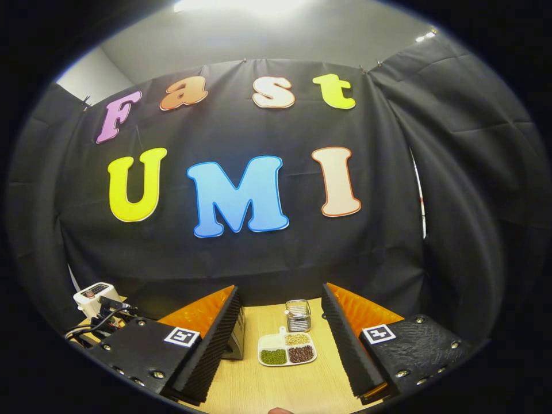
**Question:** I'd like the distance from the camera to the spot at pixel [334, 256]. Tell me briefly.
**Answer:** The spot at pixel [334, 256] appears at a camera distance of 668 mm.

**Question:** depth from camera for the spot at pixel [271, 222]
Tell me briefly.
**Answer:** From the lens, the spot at pixel [271, 222] is about 650 mm away.

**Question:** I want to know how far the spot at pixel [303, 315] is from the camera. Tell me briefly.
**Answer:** The z-distance from the camera to the spot at pixel [303, 315] is 476 mm.

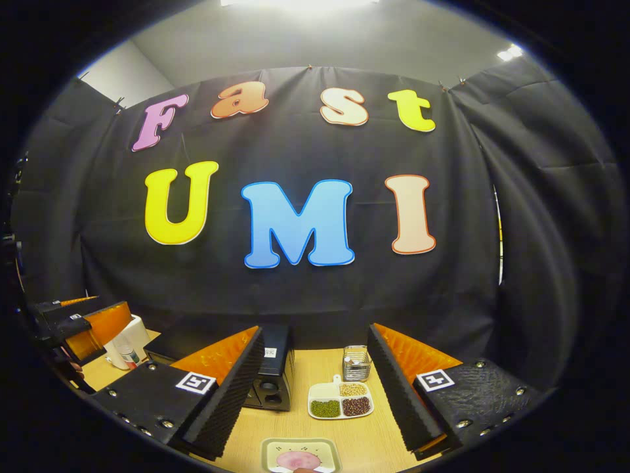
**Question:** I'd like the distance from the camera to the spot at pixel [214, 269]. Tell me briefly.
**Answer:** The spot at pixel [214, 269] appears at a camera distance of 629 mm.

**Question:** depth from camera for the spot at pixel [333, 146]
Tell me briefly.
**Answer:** From the lens, the spot at pixel [333, 146] is about 667 mm away.

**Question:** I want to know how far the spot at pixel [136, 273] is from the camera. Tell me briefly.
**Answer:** The z-distance from the camera to the spot at pixel [136, 273] is 569 mm.

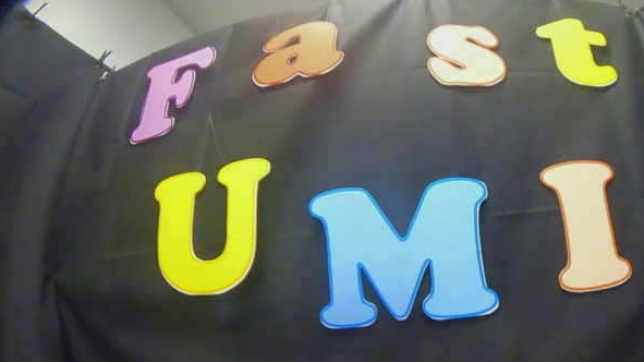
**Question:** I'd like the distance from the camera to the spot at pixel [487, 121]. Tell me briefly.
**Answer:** The spot at pixel [487, 121] appears at a camera distance of 690 mm.

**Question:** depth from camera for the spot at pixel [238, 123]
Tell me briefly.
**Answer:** From the lens, the spot at pixel [238, 123] is about 860 mm away.

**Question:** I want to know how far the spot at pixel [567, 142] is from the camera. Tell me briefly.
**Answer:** The z-distance from the camera to the spot at pixel [567, 142] is 621 mm.

